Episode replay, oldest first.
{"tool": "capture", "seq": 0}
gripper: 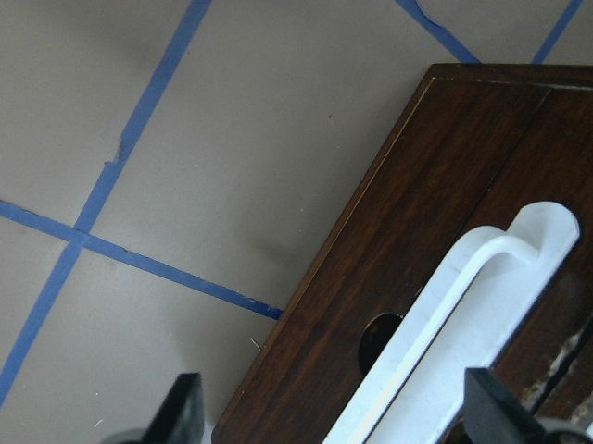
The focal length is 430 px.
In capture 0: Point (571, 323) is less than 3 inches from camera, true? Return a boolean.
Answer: False
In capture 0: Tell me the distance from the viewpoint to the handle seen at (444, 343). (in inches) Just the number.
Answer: 7.8
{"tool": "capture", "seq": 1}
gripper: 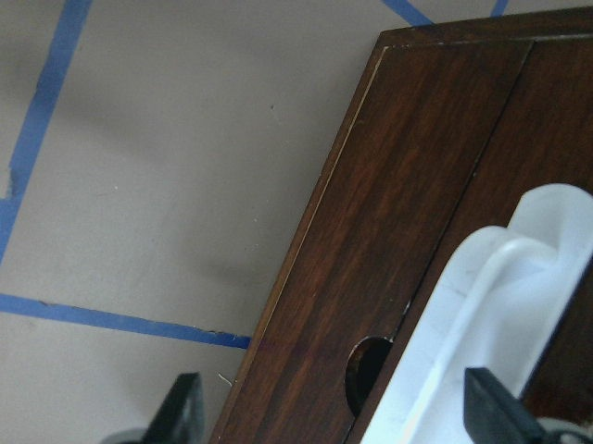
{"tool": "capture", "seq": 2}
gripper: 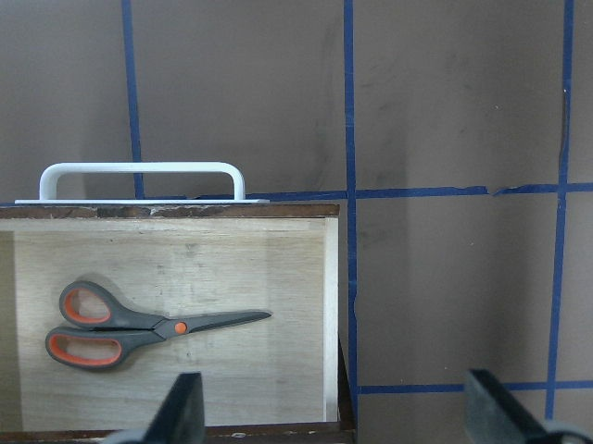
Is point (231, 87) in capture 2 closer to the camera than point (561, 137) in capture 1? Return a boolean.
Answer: False
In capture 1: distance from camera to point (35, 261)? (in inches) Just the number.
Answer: 8.8
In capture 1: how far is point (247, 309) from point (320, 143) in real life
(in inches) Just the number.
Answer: 4.8
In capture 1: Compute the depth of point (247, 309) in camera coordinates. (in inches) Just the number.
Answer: 11.5
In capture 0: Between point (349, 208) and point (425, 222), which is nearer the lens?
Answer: point (425, 222)
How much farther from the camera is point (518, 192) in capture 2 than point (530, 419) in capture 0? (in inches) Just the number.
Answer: 14.9
